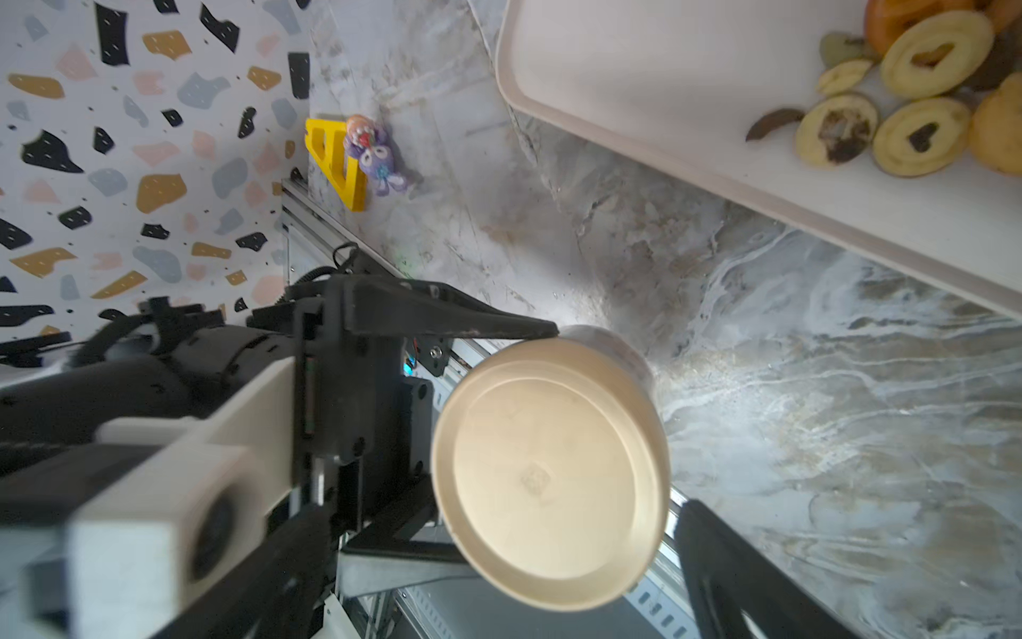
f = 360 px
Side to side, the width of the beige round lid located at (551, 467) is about 75 millimetres.
